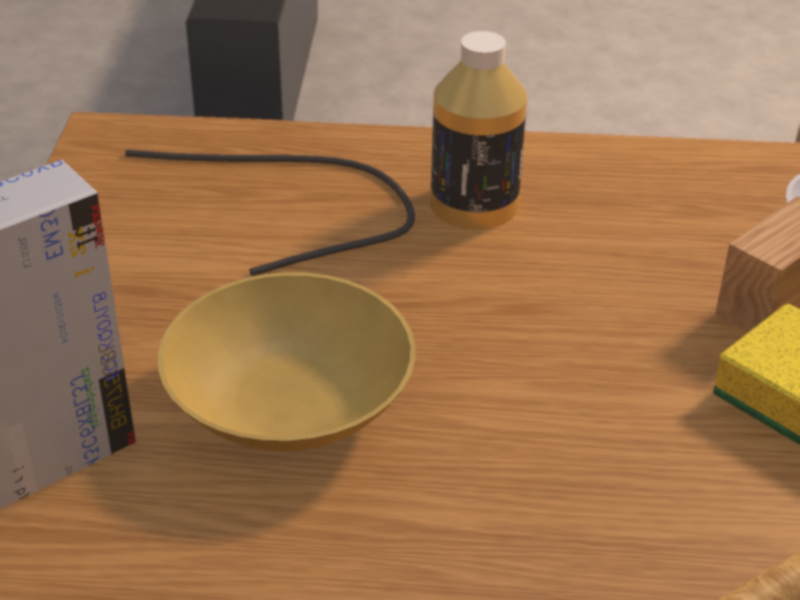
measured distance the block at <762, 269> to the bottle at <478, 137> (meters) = 0.209
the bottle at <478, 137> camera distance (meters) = 0.915
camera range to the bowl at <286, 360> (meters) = 0.843
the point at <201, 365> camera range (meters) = 0.820
